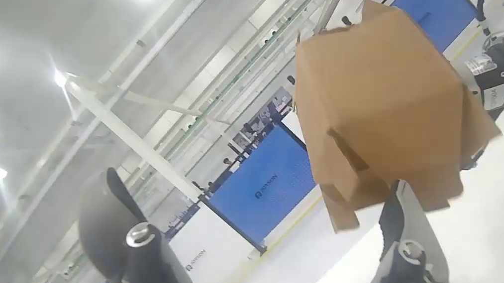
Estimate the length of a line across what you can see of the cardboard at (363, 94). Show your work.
Physical span ~ 14.6 cm
Edges: (323, 32), (436, 209)
Apparent span = sqrt((436 - 323)**2 + (209 - 32)**2) = 210 px
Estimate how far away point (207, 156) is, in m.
5.333
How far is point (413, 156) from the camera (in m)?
0.144
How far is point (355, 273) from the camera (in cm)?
57.7
